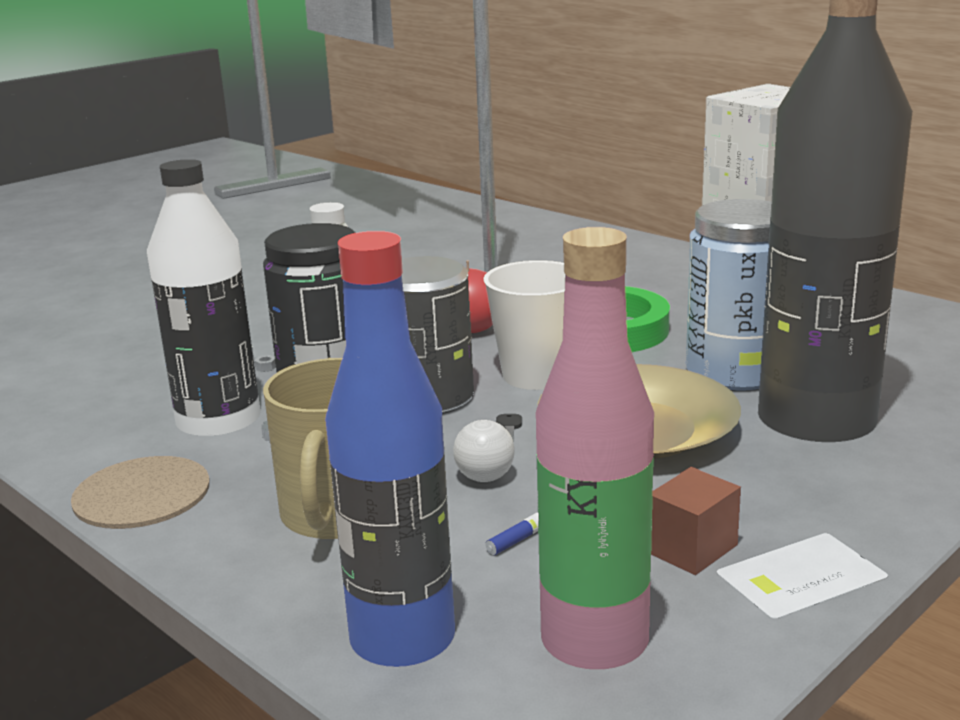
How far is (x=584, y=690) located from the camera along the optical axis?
1.919 ft

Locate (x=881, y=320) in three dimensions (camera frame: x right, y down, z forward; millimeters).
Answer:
(283, -28, 793)

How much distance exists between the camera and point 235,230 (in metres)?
1.37

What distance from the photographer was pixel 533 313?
2.901ft

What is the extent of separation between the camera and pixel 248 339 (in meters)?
0.87

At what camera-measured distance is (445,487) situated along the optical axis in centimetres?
59.3

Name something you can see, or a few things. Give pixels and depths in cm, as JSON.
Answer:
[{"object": "battery", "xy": [512, 535], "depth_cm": 70.7}, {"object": "bottle", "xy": [201, 308], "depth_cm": 82.9}]

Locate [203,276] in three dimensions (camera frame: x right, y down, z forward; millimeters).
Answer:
(-202, -61, 821)

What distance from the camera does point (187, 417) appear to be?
0.87 metres

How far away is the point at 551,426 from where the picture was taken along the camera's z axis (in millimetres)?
555

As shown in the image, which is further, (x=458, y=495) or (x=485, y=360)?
(x=485, y=360)

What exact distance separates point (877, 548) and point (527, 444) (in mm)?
259

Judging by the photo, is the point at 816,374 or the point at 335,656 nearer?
the point at 335,656

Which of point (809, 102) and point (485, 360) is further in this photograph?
point (485, 360)

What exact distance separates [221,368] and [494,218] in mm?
347

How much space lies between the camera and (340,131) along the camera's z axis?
5.86 m

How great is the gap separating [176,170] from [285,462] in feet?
0.78

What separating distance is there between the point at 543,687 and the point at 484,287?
1.588 ft
